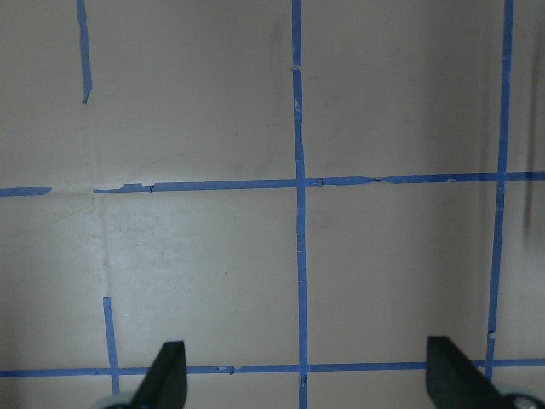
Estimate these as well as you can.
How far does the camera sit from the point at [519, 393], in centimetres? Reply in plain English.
The distance between the lens and the point at [519, 393] is 51.5 cm.
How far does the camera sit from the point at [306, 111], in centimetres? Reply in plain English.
The distance between the lens and the point at [306, 111] is 46.1 cm.
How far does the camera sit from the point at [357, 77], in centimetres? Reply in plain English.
The distance between the lens and the point at [357, 77] is 45.4 cm.
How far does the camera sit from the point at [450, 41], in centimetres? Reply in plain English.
The distance between the lens and the point at [450, 41] is 44.7 cm.
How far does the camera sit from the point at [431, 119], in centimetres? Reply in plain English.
The distance between the lens and the point at [431, 119] is 46.1 cm.
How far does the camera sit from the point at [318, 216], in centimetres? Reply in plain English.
The distance between the lens and the point at [318, 216] is 48.0 cm.
